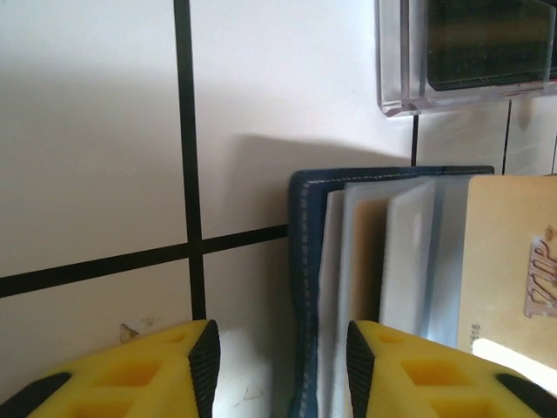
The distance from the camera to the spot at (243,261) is 0.10 metres.
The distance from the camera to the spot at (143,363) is 0.07 metres.
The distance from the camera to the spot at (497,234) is 0.12 metres.
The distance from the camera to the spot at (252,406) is 0.11 metres.
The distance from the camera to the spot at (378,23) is 0.12 metres.
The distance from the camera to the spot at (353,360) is 0.08 metres.
